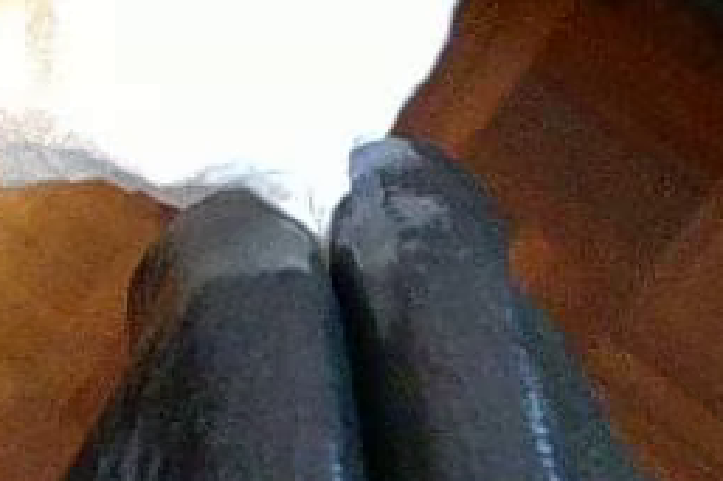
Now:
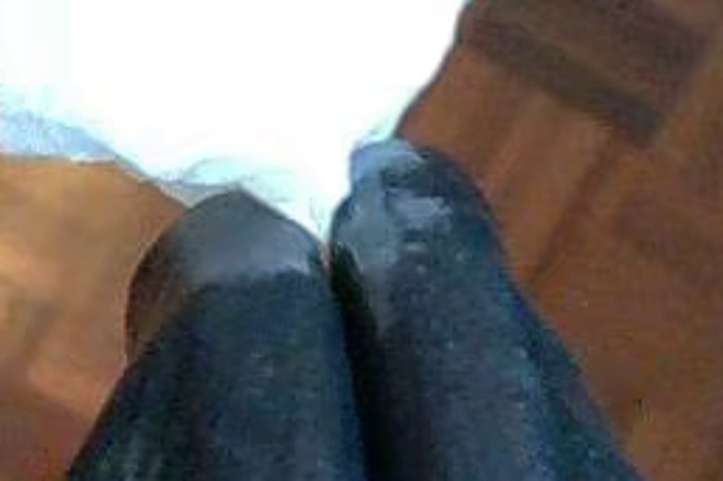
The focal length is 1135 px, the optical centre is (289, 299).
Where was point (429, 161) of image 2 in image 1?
on the gripper
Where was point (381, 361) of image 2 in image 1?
on the gripper
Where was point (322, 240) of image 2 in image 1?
moved
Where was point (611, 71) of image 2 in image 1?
hidden
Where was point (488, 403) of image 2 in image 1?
on the gripper
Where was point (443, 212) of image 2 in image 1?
on the gripper
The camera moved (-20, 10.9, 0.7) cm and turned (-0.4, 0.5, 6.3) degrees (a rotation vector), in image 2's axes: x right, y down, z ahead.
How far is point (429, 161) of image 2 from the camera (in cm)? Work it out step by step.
Match in image 1: it moves with the camera, so can't triangulate
Depth ≈ 8.8 cm
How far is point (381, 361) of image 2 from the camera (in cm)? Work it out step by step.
Match in image 1: it moves with the camera, so can't triangulate
Depth ≈ 6.6 cm
